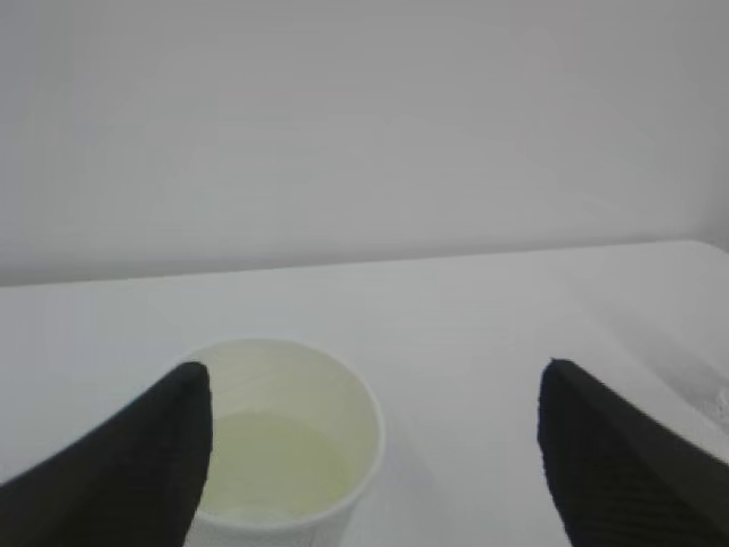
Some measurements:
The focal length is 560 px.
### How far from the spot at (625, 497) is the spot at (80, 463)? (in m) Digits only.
0.075

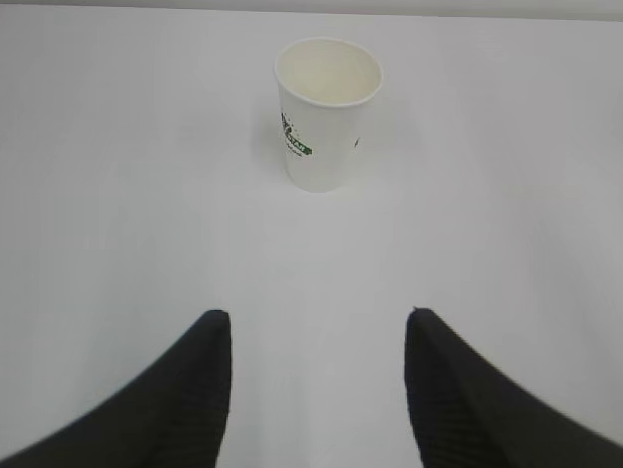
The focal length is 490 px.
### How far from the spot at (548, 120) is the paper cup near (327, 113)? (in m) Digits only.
0.313

